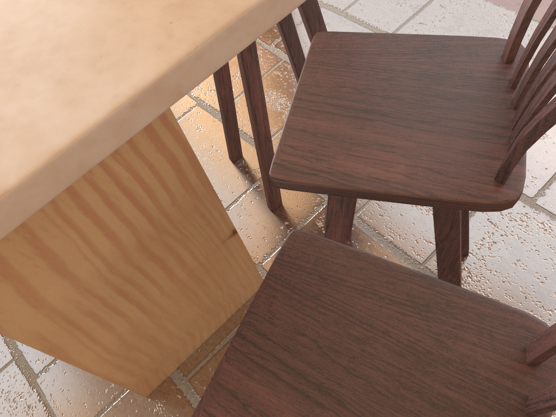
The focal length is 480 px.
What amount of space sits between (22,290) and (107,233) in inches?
7.6

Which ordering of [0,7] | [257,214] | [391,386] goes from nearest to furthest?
[0,7], [391,386], [257,214]

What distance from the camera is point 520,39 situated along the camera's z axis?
856 millimetres

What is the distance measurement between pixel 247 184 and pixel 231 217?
0.16 m

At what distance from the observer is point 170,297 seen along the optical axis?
1328 millimetres

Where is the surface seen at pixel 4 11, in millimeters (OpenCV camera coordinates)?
(-318, -229, 558)

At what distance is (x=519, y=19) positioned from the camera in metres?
0.83

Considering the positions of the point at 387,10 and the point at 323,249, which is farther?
the point at 387,10

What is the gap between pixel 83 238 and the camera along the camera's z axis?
98cm

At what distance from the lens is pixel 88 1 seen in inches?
21.1

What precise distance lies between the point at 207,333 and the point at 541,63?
4.11ft

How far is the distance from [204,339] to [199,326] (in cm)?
10

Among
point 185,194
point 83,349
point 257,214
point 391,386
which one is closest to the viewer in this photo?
point 391,386

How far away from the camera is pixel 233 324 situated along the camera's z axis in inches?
64.5

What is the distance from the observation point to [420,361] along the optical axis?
658 mm

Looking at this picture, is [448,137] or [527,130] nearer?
[527,130]

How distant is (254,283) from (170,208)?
0.61 meters

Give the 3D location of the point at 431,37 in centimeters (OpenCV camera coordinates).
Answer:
(31, -35, 97)

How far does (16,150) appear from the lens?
0.43 meters

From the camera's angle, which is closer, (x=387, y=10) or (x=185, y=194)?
(x=185, y=194)

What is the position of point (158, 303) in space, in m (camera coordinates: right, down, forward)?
(-0.32, 0.26, 1.30)

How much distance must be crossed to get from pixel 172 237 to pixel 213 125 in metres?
1.05

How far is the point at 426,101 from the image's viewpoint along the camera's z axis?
89cm
